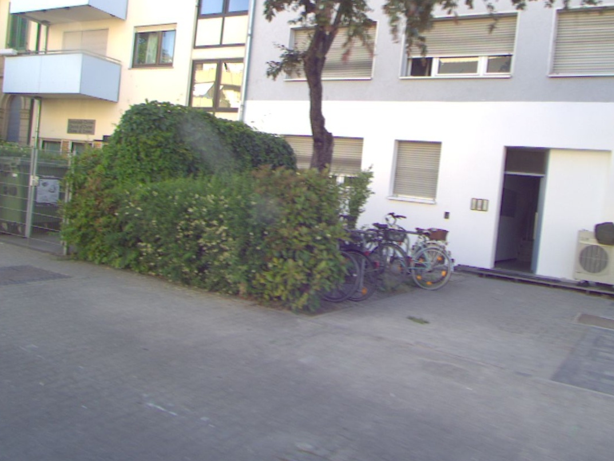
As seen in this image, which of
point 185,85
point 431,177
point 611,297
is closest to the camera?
point 611,297

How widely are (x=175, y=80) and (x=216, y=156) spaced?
926cm

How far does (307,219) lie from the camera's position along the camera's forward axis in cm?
671

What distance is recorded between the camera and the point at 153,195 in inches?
304

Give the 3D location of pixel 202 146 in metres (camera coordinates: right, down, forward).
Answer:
(-1.70, -1.32, 9.28)

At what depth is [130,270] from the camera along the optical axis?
8.27 m

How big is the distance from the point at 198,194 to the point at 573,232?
823 centimetres

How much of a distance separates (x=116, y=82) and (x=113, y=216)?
12019 millimetres

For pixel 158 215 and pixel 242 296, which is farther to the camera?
pixel 158 215

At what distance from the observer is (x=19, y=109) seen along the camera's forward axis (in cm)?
2270

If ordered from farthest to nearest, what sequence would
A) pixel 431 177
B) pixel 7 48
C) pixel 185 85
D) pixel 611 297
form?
pixel 7 48
pixel 185 85
pixel 431 177
pixel 611 297

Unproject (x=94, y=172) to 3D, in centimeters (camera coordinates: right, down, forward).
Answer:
(-316, -84, 857)

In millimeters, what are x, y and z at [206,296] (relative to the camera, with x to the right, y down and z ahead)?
(-1236, 787, 7099)

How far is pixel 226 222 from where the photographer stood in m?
6.85

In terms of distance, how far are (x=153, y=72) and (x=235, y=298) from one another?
13.2 m

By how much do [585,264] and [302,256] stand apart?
6.94m

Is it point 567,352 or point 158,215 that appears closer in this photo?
point 567,352

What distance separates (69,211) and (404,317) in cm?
528

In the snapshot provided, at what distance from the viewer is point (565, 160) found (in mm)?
11789

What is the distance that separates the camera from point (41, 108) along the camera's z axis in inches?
844

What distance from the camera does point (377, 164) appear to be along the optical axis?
1389cm

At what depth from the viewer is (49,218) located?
34.4 ft
